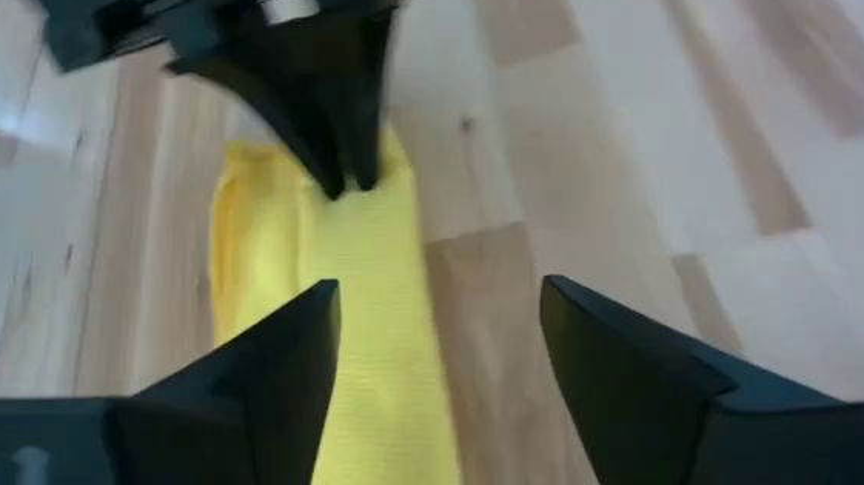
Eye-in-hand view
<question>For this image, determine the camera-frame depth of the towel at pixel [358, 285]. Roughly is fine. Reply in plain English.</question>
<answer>The camera is 190 mm from the towel at pixel [358, 285].</answer>
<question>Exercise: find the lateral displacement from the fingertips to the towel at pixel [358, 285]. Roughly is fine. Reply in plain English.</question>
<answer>About 23 mm left.</answer>
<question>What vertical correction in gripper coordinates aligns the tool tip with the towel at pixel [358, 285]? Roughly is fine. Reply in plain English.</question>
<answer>The up/down offset of the towel at pixel [358, 285] from the tool axis, in the gripper's frame, is 35 mm down.</answer>
